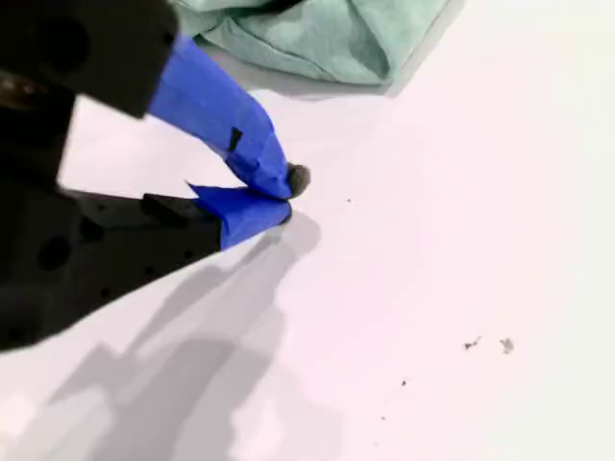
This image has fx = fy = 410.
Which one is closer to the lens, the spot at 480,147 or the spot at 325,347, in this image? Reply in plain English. I'd say the spot at 325,347.
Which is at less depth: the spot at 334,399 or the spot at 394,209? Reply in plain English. The closer one is the spot at 334,399.
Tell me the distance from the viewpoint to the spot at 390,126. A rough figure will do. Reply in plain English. That's 0.18 metres.
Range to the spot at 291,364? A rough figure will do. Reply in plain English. Its depth is about 0.12 metres.
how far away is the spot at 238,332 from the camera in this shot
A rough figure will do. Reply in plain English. The depth is 0.13 metres.
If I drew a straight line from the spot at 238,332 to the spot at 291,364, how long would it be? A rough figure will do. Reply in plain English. Around 0.02 metres, point to point.
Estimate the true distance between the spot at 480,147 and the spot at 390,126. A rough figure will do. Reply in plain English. Just about 0.04 metres.
